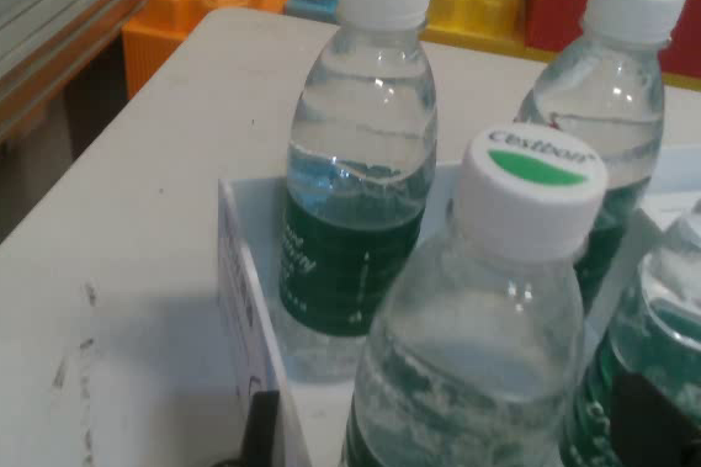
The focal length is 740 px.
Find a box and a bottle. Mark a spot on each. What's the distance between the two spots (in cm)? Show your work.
Box: at (250, 203), depth ≈ 34.9 cm
Bottle: at (470, 366), depth ≈ 18.2 cm
Difference in the image plane ≈ 8.7 cm
Depth difference = 34.9 − 18.2 = 16.7 cm
Straight-line distance = √(difference in the image plane² + depth difference²) = √(8.7² + 16.7²) = 18.8 cm
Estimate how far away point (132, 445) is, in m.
0.32
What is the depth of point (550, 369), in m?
0.18
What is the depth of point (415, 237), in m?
0.32
